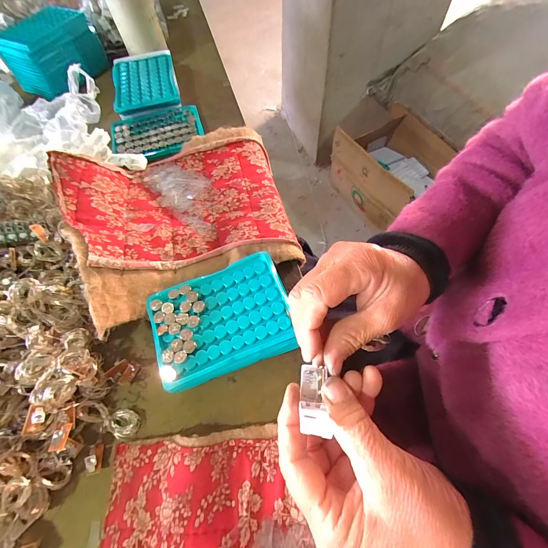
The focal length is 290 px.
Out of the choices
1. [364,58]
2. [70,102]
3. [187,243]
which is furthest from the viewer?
[364,58]

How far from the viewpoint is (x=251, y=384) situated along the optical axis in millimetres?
275

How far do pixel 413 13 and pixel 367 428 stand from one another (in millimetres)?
1229

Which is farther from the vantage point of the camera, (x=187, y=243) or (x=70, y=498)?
(x=187, y=243)

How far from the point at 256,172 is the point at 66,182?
8.78 inches

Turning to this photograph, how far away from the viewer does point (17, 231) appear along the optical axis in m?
0.313

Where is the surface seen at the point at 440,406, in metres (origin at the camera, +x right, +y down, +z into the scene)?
(0.164, 0.130, 0.287)

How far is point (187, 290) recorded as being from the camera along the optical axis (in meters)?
0.289

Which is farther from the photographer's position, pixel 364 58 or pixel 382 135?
pixel 382 135

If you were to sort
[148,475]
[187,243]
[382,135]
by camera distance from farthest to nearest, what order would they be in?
[382,135], [187,243], [148,475]

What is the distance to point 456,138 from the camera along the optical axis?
0.913 meters

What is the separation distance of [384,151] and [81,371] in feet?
4.418

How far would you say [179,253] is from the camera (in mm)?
330

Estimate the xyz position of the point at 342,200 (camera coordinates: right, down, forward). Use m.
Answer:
(0.290, -0.313, 1.244)

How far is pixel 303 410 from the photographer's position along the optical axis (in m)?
0.194

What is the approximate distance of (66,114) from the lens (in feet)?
1.250

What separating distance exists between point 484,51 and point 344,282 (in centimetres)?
105.0

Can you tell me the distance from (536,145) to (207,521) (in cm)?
40.7

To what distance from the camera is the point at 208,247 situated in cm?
33.4

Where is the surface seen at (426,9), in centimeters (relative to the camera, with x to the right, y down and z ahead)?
(47.7, -82.9, 91.7)

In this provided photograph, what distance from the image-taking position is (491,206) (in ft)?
0.873

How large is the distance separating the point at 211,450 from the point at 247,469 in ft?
0.109
